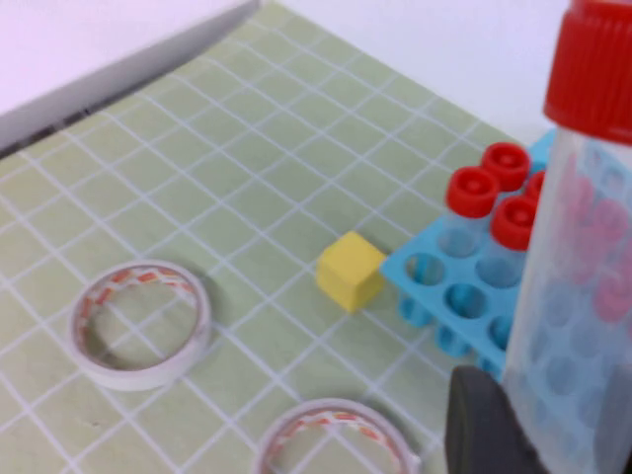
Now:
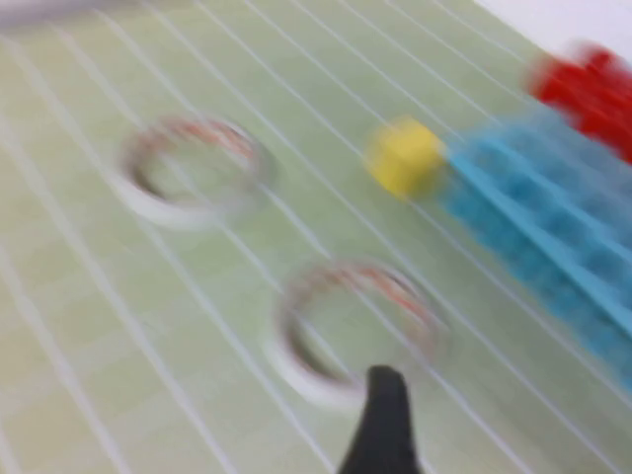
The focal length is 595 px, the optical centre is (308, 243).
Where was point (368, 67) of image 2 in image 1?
[302, 165]
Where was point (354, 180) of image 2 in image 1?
[303, 296]
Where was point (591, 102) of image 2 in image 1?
[511, 215]
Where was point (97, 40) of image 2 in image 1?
[28, 187]
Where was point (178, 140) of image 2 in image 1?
[122, 289]
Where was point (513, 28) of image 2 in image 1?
[437, 92]
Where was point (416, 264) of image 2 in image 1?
[375, 379]
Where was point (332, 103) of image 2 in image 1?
[271, 212]
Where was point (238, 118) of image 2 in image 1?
[180, 248]
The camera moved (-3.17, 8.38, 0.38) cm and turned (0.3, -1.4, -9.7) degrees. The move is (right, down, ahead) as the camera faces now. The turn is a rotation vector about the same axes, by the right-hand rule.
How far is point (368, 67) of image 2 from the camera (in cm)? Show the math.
Same point in image 1: (302, 165)
Lens distortion: small
Corrected for the turn = (302, 165) rotated by (-0.3, 1.4, 9.7) degrees = (329, 169)
Disparity in y = 169 − 67 = 102 px
Pixels from centre = 169 − 243 = -74 px
Depth = (focal length × move down − pixels from centre × move ahead) ÷ disparity = (595 × 8.38 − (-74) × 0.38) ÷ 102 = (4986.1 − (-28.12)) ÷ 102 = 5014.22 ÷ 102 = 49.2 cm
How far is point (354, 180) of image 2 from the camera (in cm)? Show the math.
Same point in image 1: (303, 296)
Lens distortion: small
Corrected for the turn = (303, 296) rotated by (-0.3, 1.4, 9.7) degrees = (308, 299)
Disparity in y = 299 − 180 = 119 px
Pixels from centre = 299 − 243 = 56 px
Depth = (focal length × move down − pixels from centre × move ahead) ÷ disparity = (595 × 8.38 − 56 × 0.38) ÷ 119 = (4986.1 − 21.28) ÷ 119 = 4964.82 ÷ 119 = 41.7 cm
